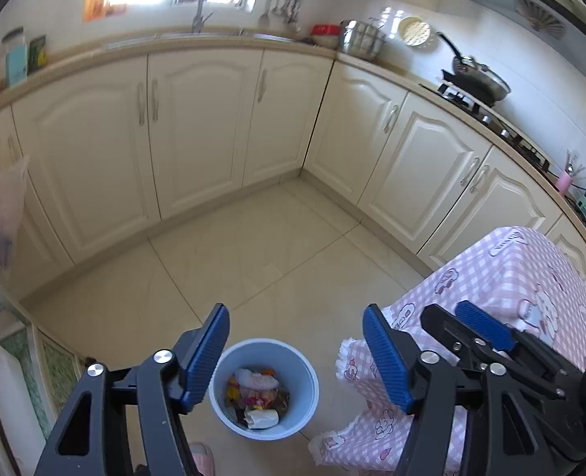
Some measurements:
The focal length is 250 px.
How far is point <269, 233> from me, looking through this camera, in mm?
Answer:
1130 millimeters
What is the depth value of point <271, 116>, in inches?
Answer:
39.1 inches
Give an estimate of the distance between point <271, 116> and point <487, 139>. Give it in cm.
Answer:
88.9 centimeters
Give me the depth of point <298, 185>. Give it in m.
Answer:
1.427 meters
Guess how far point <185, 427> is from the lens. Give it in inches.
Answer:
20.7 inches
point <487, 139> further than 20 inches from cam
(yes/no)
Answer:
yes
